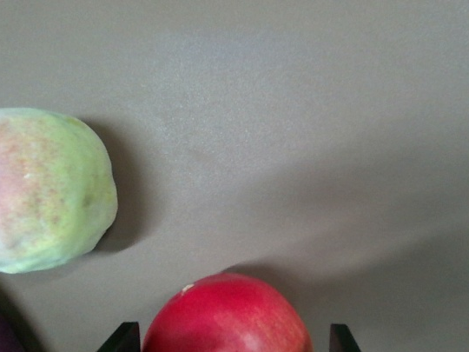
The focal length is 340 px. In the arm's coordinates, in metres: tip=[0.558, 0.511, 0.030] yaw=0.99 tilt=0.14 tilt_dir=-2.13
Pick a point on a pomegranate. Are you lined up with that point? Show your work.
Pomegranate: at (227, 345)
Spot straight below the gripper: (238, 332)
Gap right in the image ≈ 0.001 m
Gap up in the image ≈ 0.011 m, ignoring height (the point only appears below the landing spot because of the viewpoint)
Image right, in the arm's axes = (cos(yaw), sin(yaw)) = (cos(0.99), sin(0.99)) = (0.549, 0.836)
Image up, in the arm's axes = (-sin(yaw), cos(yaw)) = (-0.836, 0.549)
Move = gap right * image right + gap up * image up = 0.001 * (0.549, 0.836) + 0.011 * (-0.836, 0.549) = (-0.009, 0.007) m
Target = tip + move = (0.558, 0.511) + (-0.009, 0.007) = (0.549, 0.518) m
Distance to move = sqrt((-0.009)^2 + 0.007^2) = 0.011 m
Lined up (within 0.02 m)? 0.011 < 0.02, so yes
